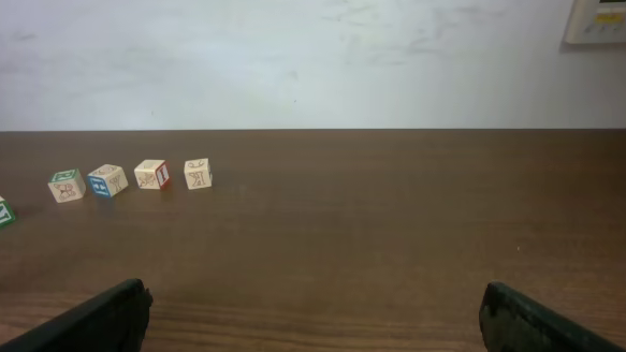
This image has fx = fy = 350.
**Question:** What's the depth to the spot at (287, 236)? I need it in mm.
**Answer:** 378

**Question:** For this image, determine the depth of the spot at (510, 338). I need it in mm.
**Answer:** 82

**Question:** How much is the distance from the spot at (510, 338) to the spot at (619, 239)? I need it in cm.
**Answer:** 38.0

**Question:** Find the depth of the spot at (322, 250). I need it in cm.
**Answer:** 35.5

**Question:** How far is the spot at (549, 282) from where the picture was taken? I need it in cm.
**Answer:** 31.0

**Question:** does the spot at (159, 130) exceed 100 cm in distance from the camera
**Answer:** no

